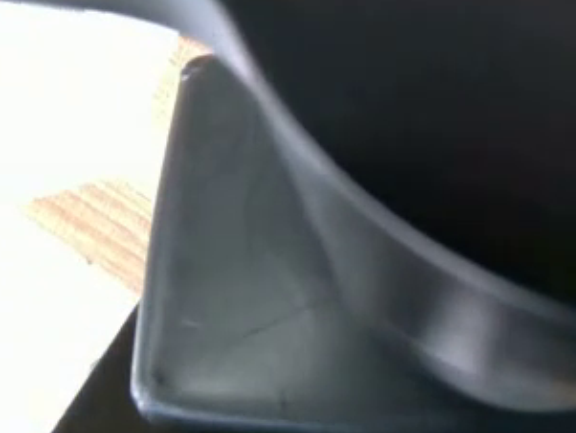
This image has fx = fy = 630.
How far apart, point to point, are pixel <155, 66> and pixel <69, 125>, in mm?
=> 51 mm
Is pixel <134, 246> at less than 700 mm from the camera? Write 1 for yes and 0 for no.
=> 1
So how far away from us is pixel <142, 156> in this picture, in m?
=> 0.335 m
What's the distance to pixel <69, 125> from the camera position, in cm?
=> 28.7 cm
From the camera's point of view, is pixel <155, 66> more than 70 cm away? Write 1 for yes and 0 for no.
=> 0
